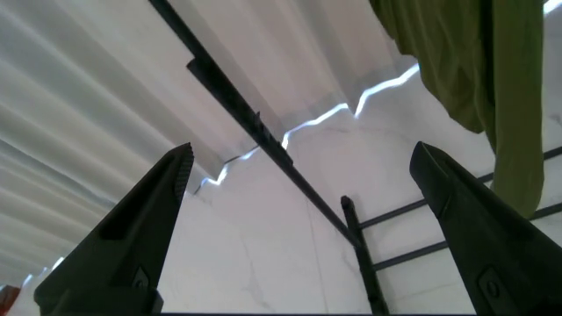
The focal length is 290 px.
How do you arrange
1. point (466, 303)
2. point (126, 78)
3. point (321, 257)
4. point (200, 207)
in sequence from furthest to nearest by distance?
point (200, 207) > point (126, 78) > point (321, 257) > point (466, 303)

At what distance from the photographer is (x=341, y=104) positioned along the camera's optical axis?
1340mm

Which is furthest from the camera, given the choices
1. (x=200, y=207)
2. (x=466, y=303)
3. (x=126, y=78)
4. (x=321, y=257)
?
(x=200, y=207)

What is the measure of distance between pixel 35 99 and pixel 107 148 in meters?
0.33

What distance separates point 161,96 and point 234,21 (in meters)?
0.47

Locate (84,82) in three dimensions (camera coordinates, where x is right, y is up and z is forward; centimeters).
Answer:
(-78.3, 31.0, 113.0)

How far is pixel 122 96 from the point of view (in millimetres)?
1189

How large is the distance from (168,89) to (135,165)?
45.8 centimetres

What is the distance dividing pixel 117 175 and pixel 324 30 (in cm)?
122.3

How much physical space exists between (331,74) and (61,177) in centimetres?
138.6

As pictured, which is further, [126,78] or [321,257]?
[126,78]

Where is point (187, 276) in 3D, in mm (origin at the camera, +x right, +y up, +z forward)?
(-390, -502, 1202)

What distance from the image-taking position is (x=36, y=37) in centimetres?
99.6

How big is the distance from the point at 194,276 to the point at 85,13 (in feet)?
3.53

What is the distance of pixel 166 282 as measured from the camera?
4.090 ft

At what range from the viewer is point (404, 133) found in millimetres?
1065

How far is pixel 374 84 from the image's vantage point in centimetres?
130.4

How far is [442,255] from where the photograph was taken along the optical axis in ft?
2.47

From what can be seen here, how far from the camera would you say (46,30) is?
992 millimetres

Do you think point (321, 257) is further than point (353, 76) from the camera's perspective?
No

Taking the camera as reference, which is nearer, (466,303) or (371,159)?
(466,303)

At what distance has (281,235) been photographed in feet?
3.54

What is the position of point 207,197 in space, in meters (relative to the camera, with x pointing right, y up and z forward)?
(-0.374, -0.199, 1.485)
